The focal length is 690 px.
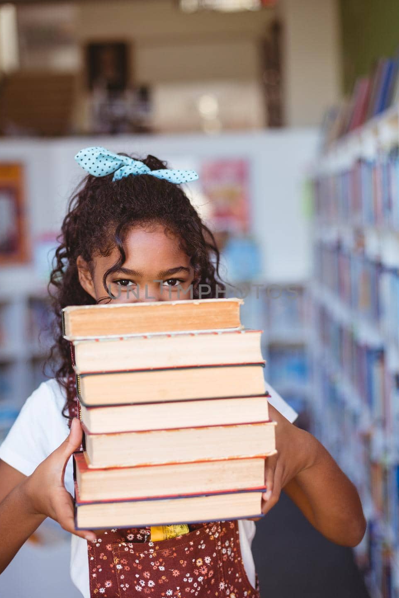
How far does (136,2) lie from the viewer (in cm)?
968

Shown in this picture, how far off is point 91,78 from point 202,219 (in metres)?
8.91

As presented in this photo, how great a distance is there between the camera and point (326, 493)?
1.08m

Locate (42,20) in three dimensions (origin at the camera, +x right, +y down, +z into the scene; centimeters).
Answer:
(-268, -477, 1165)

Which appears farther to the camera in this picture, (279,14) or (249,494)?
(279,14)

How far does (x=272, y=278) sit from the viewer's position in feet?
17.4

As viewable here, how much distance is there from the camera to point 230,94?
34.1 feet

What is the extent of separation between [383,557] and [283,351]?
9.10 ft

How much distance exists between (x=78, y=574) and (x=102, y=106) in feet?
17.6

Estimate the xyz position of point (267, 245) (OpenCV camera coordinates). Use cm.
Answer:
(54, -43, 551)

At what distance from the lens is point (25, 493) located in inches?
37.2

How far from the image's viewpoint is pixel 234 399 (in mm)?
836

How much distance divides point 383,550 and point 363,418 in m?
0.64

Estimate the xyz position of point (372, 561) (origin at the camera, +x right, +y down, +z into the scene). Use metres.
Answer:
(0.73, 1.11, 2.91)

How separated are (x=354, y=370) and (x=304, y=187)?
98.9 inches

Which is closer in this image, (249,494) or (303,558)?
(249,494)

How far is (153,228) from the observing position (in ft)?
3.66

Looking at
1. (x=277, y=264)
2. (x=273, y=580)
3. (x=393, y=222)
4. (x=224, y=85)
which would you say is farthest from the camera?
(x=224, y=85)

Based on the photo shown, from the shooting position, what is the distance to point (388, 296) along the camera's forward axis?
2410 mm

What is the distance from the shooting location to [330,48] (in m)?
5.32

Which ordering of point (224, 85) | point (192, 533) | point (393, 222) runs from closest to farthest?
point (192, 533)
point (393, 222)
point (224, 85)

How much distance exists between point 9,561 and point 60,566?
1.52 meters

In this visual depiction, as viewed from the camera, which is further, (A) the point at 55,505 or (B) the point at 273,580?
(B) the point at 273,580
